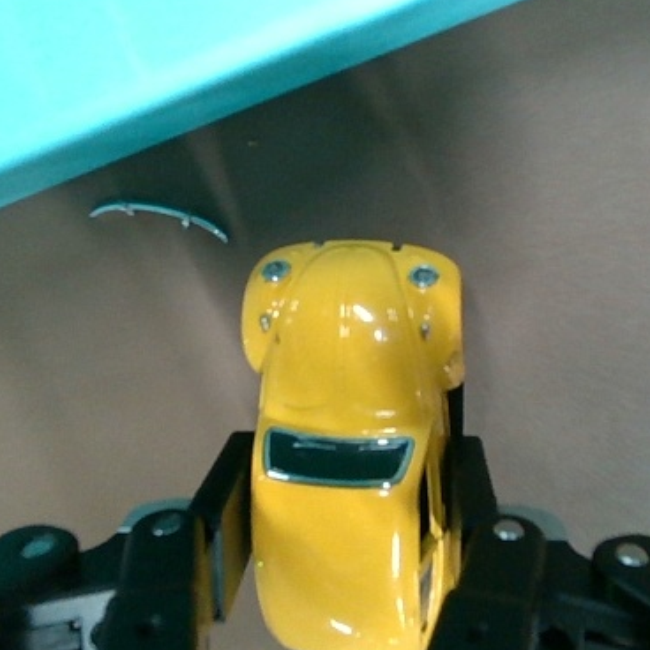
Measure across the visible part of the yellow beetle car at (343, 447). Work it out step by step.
True span ≈ 3.9 cm
Edges: (255, 447), (445, 447)
Span in the image = 445 - 255 = 190 px
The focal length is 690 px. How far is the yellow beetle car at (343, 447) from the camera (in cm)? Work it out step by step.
Distance = focal length · true span / span in the image = 690 · 3.9 / 190 = 14.2 cm
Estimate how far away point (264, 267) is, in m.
0.151
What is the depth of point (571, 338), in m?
0.184
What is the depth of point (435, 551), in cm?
14.0
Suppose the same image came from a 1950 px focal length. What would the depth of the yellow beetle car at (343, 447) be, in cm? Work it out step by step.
Distance = focal length · true span / span in the image = 1950 · 3.9 / 190 = 40.0 cm
